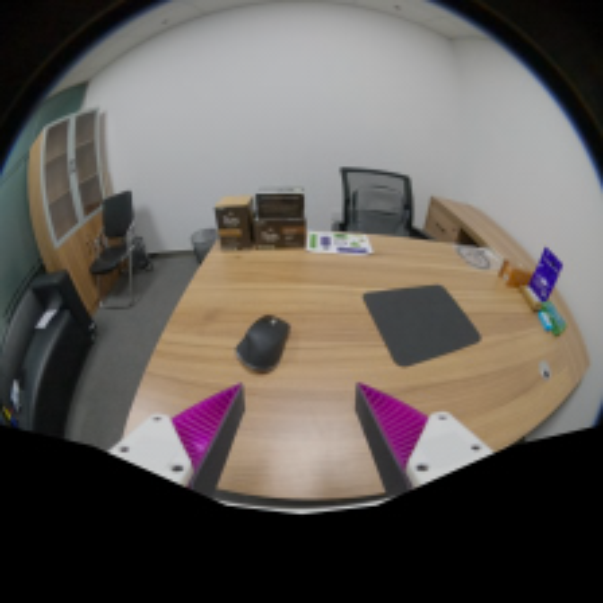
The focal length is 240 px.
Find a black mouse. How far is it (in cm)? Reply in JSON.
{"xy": [262, 345], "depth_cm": 37.3}
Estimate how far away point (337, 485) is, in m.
0.24
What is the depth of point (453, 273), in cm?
61.9
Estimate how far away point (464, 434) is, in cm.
7.2
